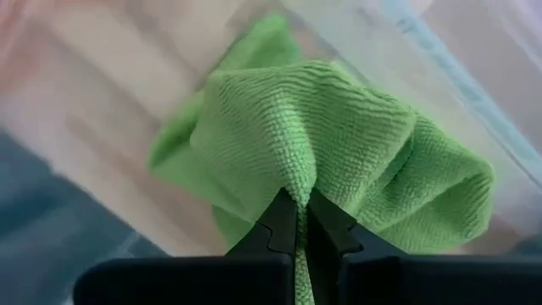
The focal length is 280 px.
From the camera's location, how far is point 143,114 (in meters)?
0.218

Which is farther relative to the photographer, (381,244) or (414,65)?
(414,65)

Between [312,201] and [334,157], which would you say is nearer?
[312,201]

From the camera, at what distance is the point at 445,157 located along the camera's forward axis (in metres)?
0.137

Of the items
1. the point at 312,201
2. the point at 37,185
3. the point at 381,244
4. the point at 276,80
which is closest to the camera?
the point at 381,244

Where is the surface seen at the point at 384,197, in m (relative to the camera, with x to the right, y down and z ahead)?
(0.059, 0.024, 0.149)

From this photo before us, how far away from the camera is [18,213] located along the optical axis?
0.790 feet

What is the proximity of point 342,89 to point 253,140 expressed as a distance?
4.2cm

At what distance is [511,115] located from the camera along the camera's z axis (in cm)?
21.3

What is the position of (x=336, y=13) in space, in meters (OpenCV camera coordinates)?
(0.044, -0.101, 0.197)

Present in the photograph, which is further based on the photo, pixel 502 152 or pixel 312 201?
pixel 502 152

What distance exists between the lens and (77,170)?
0.755 ft

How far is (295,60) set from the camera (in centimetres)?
20.0

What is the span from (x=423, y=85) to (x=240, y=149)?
0.526 feet

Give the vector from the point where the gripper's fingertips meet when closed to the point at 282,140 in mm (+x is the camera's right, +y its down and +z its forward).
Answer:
(-8, -23, -4)

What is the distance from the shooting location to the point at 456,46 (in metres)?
0.201

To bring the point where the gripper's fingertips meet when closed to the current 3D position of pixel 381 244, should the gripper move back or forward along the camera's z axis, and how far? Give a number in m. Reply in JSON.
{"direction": "back", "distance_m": 0.046}

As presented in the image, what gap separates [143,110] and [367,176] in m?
0.181

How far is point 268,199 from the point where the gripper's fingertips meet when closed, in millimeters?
16

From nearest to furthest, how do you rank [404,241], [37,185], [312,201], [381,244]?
1. [381,244]
2. [312,201]
3. [404,241]
4. [37,185]

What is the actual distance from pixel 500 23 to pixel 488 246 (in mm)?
183

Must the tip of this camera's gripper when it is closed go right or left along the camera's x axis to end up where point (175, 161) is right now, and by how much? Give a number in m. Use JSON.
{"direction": "left", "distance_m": 0.084}

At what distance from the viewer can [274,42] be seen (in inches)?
7.72

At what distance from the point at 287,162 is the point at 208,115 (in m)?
0.062

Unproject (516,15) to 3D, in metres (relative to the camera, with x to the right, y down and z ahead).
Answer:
(0.172, -0.099, 0.196)

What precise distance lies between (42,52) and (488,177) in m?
0.306

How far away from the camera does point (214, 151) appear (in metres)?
0.143
